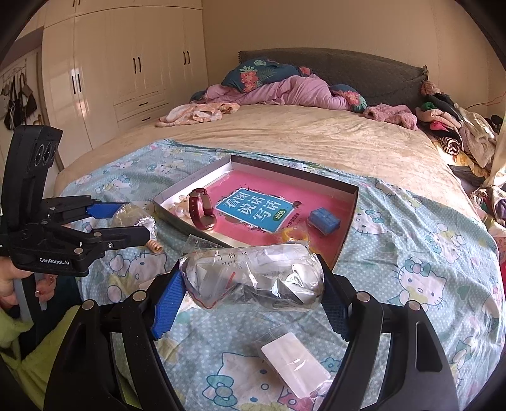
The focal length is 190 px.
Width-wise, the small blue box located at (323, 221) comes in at 4.7 cm.
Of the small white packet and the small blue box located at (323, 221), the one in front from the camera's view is the small white packet.
